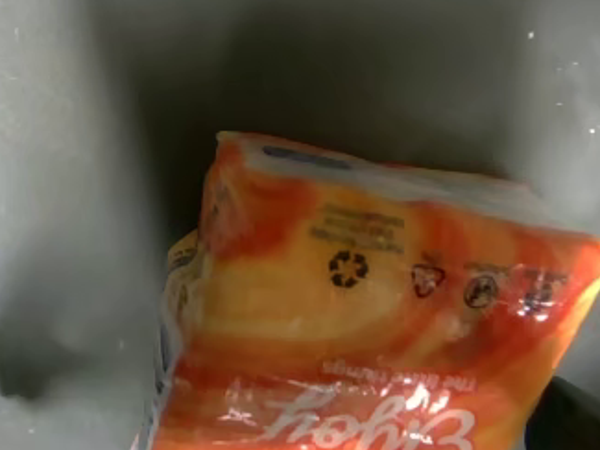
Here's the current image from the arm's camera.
viewer distance to pixel (x=305, y=260):
0.072 m
camera-to-pixel (x=408, y=255) distance:
0.073 m
shallower of pixel (x=373, y=399) and pixel (x=87, y=386):
Pixel (x=373, y=399)
pixel (x=143, y=142) depth:
0.088 m
pixel (x=104, y=131) distance to camera:
0.087 m
pixel (x=420, y=58) depth (from camera):
0.090 m
